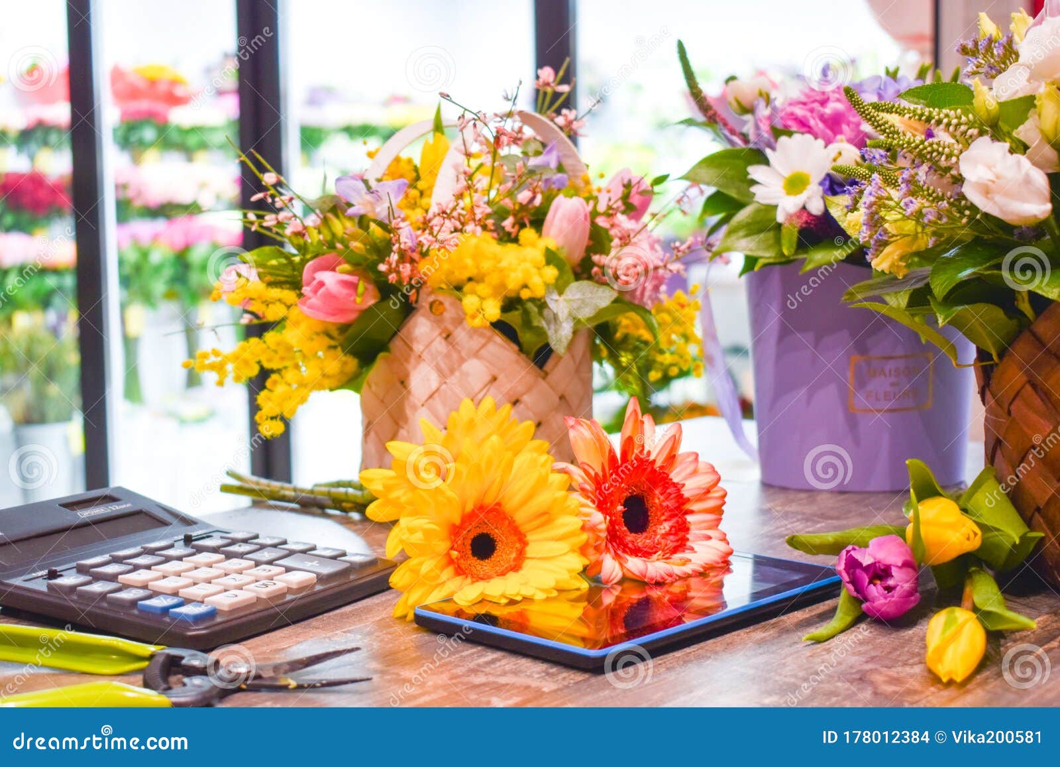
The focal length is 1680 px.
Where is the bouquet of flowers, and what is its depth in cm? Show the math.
Pixel: (457, 277)
Edges: (220, 298), (686, 252)
Apparent size = √((686 − 220)² + (298 − 252)²) = 468 px
Real size ≈ 28.3 cm
Distance = focal length × real size / apparent size = 1680 × 28.3 / 468 = 101.6 cm
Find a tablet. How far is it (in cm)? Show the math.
Pixel: (638, 611)
Edges: (419, 624), (839, 586)
Apparent size = √((839 − 419)² + (624 − 586)²) = 422 px
Real size ≈ 19.7 cm
Distance = focal length × real size / apparent size = 1680 × 19.7 / 422 = 78.4 cm
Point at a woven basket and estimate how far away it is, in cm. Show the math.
Pixel: (469, 372)
Edges: (365, 381), (591, 379)
Apparent size = √((591 − 365)² + (381 − 379)²) = 226 px
Real size ≈ 13.6 cm
Distance = focal length × real size / apparent size = 1680 × 13.6 / 226 = 101.1 cm
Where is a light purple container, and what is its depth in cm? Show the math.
Pixel: (849, 387)
Edges: (747, 294), (955, 482)
Apparent size = √((955 − 747)² + (482 − 294)²) = 280 px
Real size ≈ 17.8 cm
Distance = focal length × real size / apparent size = 1680 × 17.8 / 280 = 106.8 cm
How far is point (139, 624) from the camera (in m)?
0.76
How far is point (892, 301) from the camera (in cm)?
83.3
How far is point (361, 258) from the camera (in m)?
1.00
